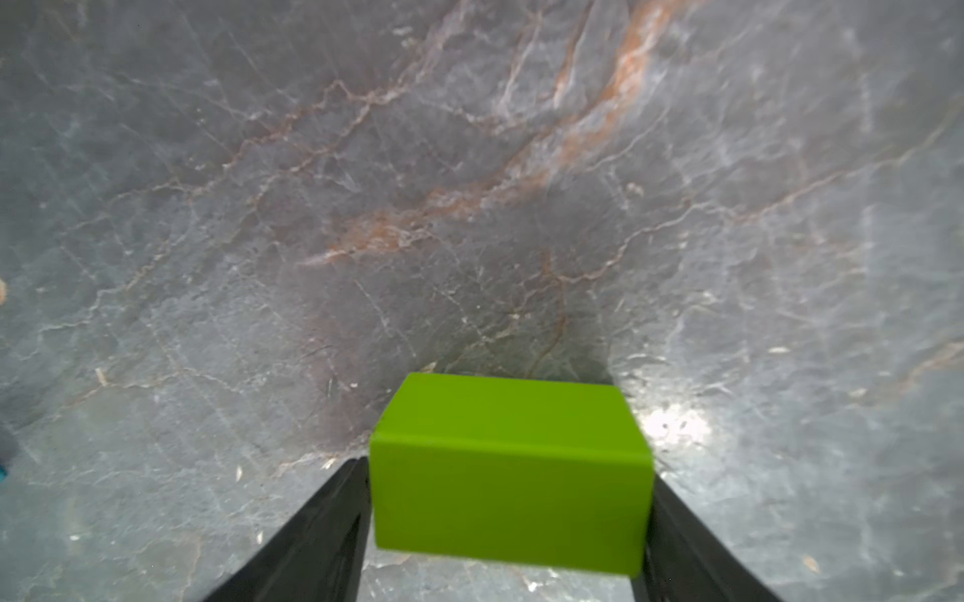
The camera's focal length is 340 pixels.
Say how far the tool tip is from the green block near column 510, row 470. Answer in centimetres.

2.5

